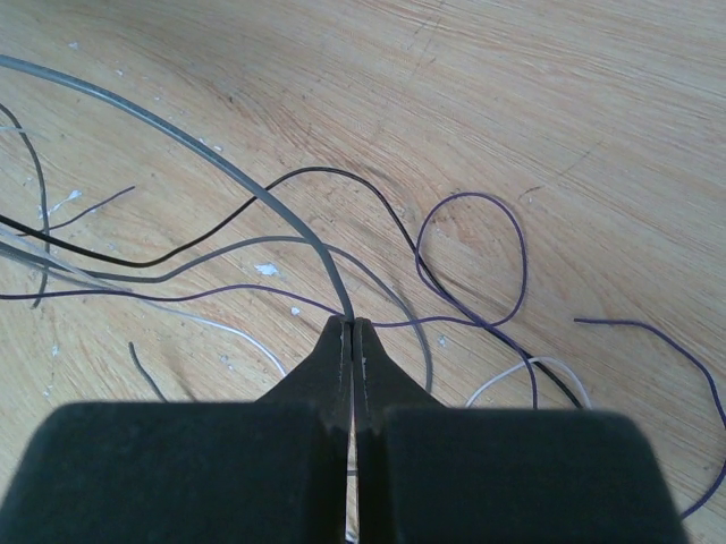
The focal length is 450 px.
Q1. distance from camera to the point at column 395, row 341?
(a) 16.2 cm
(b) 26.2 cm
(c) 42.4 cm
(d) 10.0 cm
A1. b

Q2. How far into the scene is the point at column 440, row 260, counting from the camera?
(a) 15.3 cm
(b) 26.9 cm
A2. b

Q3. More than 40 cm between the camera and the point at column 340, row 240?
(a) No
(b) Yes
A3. a

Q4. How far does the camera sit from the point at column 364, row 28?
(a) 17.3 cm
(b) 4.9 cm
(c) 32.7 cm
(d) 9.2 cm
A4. c

